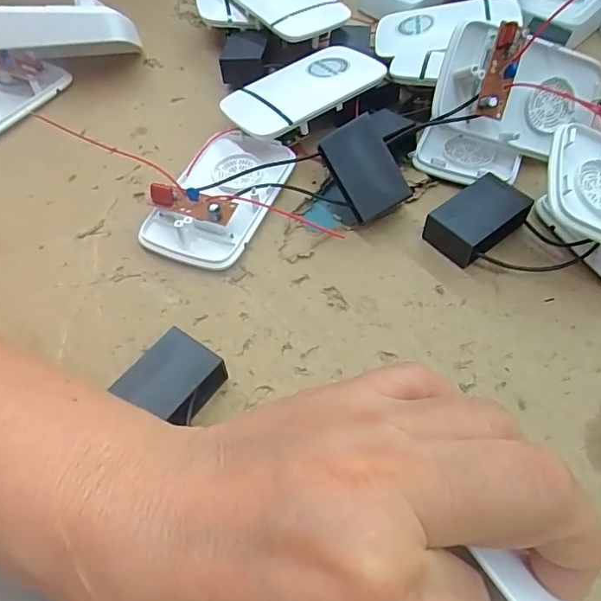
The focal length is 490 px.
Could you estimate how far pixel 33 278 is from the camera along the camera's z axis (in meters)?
0.258

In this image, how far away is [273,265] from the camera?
25.5cm

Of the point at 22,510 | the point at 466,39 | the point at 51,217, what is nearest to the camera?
the point at 22,510

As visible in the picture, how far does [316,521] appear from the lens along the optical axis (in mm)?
103

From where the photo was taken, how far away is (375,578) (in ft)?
0.315

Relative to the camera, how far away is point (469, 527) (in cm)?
10.9

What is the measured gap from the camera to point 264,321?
0.773ft

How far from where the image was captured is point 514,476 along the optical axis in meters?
0.108

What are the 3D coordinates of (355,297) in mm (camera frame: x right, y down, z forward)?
(27, -1, 240)

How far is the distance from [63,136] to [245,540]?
307mm

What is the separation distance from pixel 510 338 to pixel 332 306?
0.272ft

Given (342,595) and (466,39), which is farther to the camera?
(466,39)

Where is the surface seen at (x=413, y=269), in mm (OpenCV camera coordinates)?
(57, -16, 247)

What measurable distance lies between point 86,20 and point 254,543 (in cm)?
34.5

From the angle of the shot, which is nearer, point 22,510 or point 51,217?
point 22,510

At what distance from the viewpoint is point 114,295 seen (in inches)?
9.83

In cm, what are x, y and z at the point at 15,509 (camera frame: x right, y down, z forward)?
(-7.3, 5.4, 12.7)

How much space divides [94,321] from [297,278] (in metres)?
0.101

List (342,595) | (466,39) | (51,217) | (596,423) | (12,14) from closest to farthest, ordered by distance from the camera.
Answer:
(342,595)
(596,423)
(466,39)
(51,217)
(12,14)

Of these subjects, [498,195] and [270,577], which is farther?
[498,195]

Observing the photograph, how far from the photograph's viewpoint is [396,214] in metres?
0.267

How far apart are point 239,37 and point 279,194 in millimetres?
151

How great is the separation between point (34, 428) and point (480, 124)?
0.246 m
